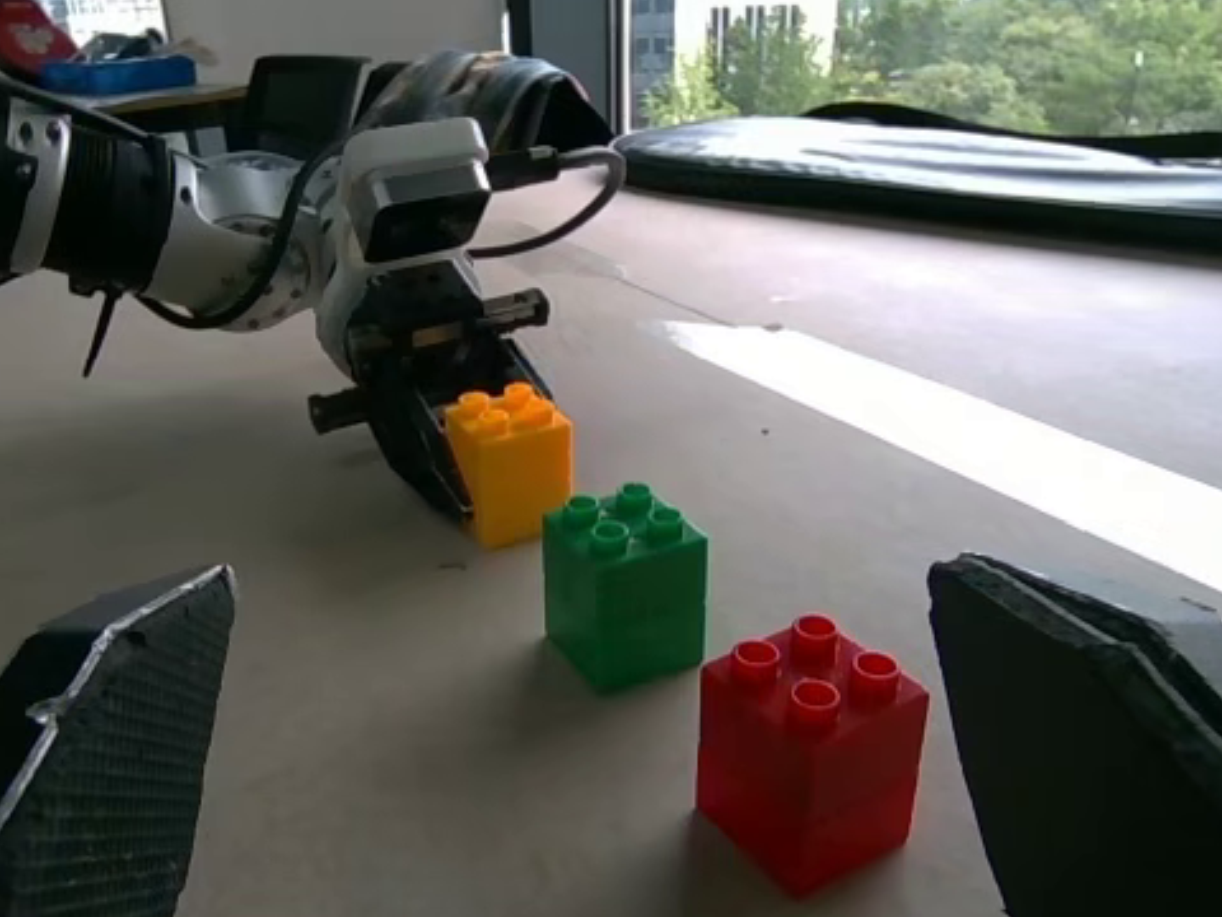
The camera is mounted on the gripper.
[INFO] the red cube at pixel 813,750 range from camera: 17.7 centimetres
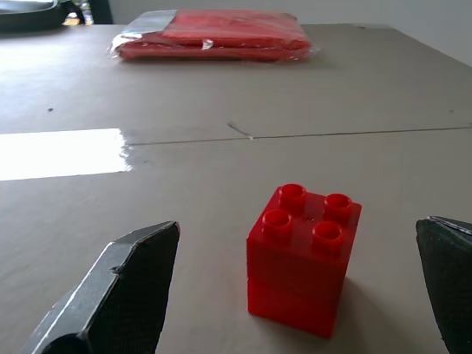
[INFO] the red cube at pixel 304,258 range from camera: 10.3 centimetres
